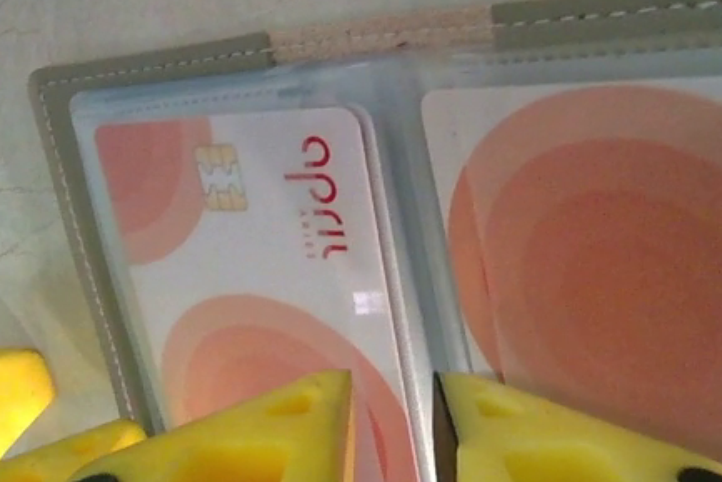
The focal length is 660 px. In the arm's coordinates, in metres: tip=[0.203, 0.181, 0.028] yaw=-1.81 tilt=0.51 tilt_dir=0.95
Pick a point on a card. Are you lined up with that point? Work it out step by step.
Card: at (686, 256)
Spot straight below the gripper: (421, 371)
Error right in the picture ≈ 0.035 m
Error up in the picture ≈ 0.025 m
Picture right, in the arm's axes = (cos(yaw), sin(yaw)) = (cos(-1.81), sin(-1.81)) = (-0.237, -0.972)
Picture up, in the arm's axes = (-sin(yaw), cos(yaw)) = (0.972, -0.237)
Move = error right × picture right + error up × picture up = 0.035 × (-0.237, -0.972) + 0.025 × (0.972, -0.237) = (0.016, -0.040) m
Goal = tip + move = (0.203, 0.181) + (0.016, -0.040) = (0.219, 0.141) m
Length of the move = √(0.016² + (-0.040)²) = 0.043 m
Lined up (within 0.02 m)? 0.043 ≥ 0.02, so no
